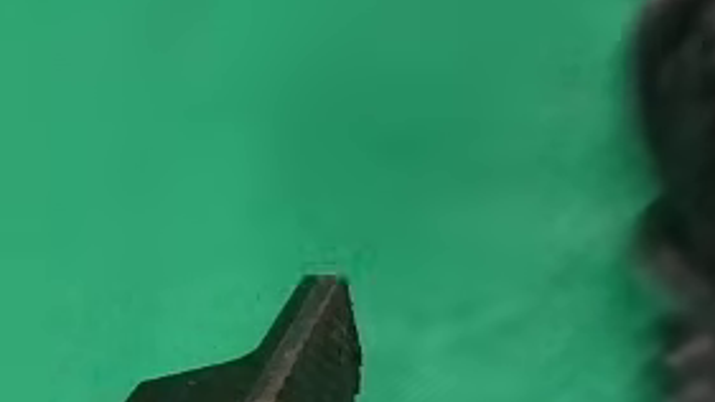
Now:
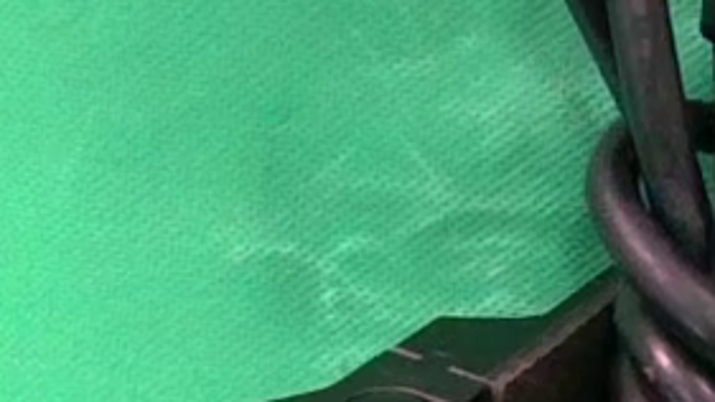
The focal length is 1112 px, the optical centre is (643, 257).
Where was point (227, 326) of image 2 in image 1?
hidden
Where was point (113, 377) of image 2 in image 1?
out of view
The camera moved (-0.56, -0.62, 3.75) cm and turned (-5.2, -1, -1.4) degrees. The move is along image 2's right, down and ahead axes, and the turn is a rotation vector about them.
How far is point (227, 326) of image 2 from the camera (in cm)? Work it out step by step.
Same point in image 1: hidden, so can't triangulate
Depth by eye ~ 18.3 cm
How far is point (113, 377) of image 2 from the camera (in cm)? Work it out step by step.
Same point in image 1: out of view, so can't triangulate
Depth by eye ~ 18.6 cm
